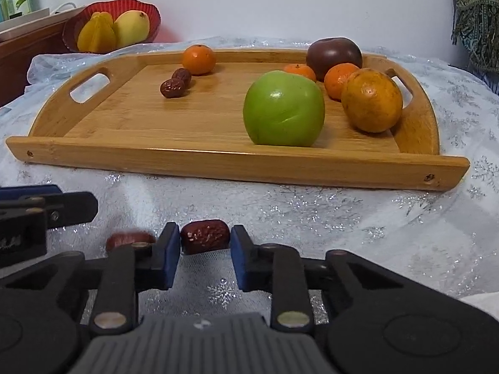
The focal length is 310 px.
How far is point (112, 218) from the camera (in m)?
0.206
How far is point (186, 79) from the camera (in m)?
0.345
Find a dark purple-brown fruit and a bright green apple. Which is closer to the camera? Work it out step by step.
Dark purple-brown fruit: pixel (329, 52), depth ≈ 30.9 cm
Bright green apple: pixel (283, 113), depth ≈ 19.4 cm
Comparison: 19.4 < 30.9
Closer: bright green apple
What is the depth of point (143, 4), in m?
0.688
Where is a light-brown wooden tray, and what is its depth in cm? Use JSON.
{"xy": [126, 128], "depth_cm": 28.6}
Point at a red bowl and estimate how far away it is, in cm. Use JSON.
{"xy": [154, 17], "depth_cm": 64.0}
